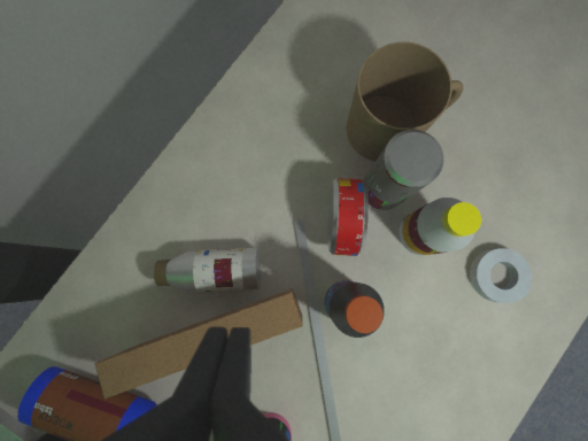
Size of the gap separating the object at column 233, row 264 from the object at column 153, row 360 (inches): 0.5 in
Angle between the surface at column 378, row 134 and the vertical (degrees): 1 deg
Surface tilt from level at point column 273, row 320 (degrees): 0 deg
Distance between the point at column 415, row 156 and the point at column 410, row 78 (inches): 5.5 in
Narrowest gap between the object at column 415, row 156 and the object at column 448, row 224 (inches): 0.6 in
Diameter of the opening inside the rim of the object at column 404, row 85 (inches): 3.4 in
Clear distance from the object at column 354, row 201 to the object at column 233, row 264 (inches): 3.2 in
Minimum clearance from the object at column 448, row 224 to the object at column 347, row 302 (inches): 2.8 in
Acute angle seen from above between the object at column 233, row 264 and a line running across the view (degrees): 3 deg
